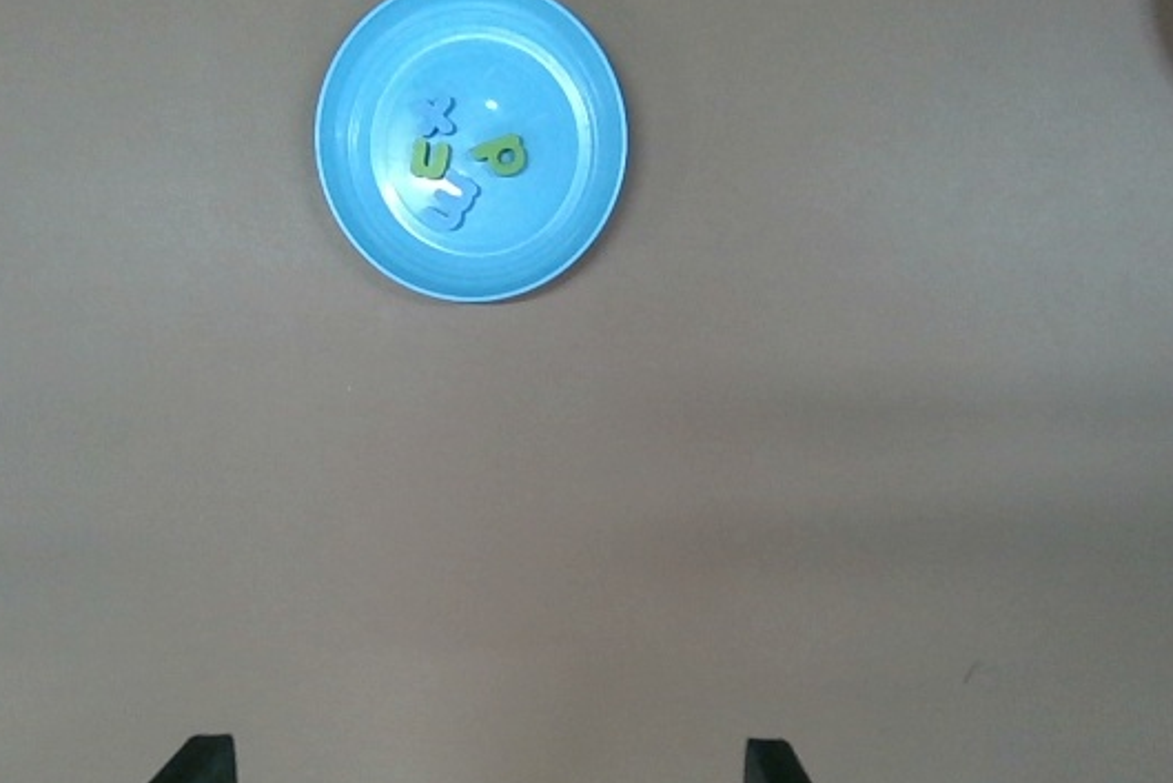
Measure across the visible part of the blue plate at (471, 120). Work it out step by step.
Real size ≈ 19.9 cm
Opposite edges: (315, 138), (626, 138)
Size in pixels = 626 - 315 = 311 px
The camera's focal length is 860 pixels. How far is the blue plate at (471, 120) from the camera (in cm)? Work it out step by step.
Depth = focal length · real size / size in pixels = 860 · 19.9 / 311 = 55.0 cm
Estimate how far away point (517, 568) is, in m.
0.626
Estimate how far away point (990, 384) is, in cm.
59.3
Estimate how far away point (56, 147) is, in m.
0.573
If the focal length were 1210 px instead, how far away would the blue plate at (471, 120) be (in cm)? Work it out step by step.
Depth = focal length · real size / size in pixels = 1210 · 19.9 / 311 = 77.4 cm
